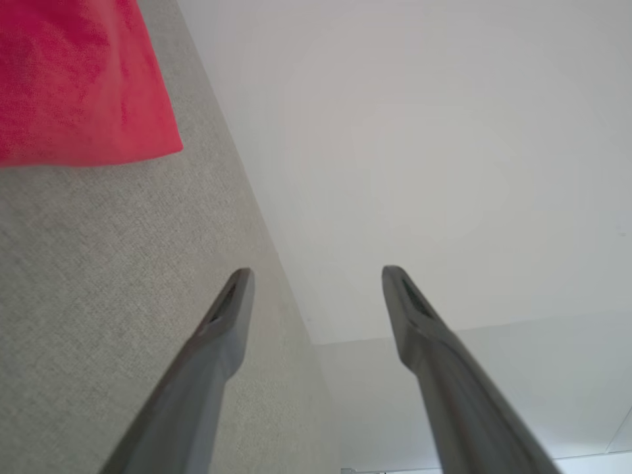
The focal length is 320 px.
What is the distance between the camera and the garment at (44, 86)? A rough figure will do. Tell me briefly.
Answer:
The garment at (44, 86) has a depth from the camera of 11 cm.
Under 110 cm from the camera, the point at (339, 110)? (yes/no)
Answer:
yes
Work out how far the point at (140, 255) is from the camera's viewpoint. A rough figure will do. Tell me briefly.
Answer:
The camera sees the point at (140, 255) at a depth of 20 cm.
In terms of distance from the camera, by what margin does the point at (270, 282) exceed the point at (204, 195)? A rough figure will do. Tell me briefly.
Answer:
The extra depth of the point at (270, 282) over the point at (204, 195) is 11 cm.
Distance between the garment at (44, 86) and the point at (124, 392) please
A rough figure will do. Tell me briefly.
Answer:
The straight-line distance between the garment at (44, 86) and the point at (124, 392) is 15 cm.
